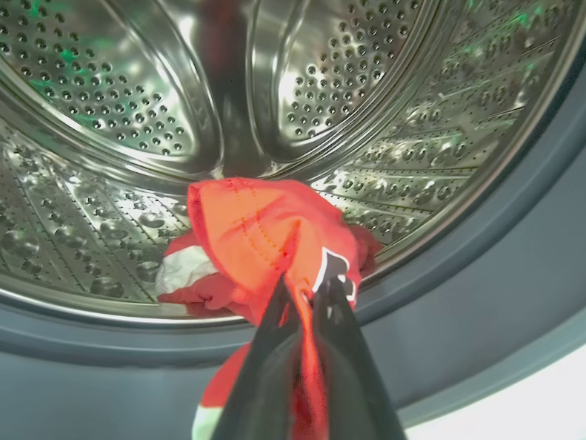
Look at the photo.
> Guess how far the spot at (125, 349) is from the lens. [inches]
approximately 8.6 in
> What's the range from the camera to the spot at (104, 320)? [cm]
approximately 22.7 cm
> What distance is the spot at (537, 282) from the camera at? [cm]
approximately 13.0 cm
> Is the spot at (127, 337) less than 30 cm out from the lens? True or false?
true
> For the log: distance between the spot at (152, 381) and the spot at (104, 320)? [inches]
approximately 2.0 in
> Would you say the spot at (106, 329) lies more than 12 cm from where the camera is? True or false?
true
